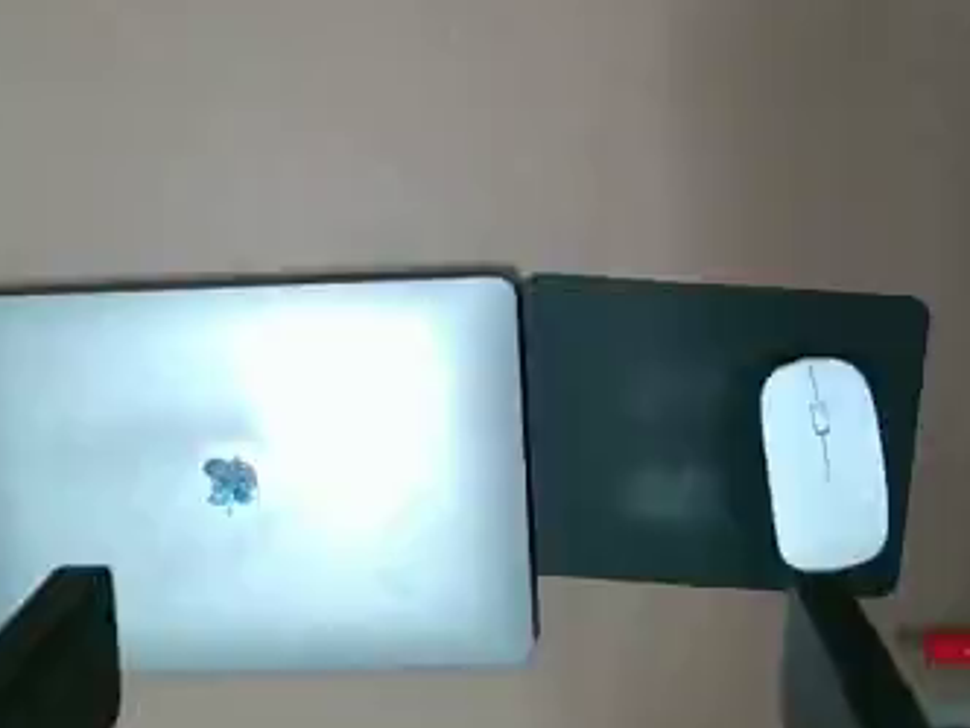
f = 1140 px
Compute the real length of the mouse at (828, 492). Answer: 111mm.
Grasp planning: width of the mouse at (828, 492)? Answer: 56mm.
depth of the mouse at (828, 492) Answer: 567mm.
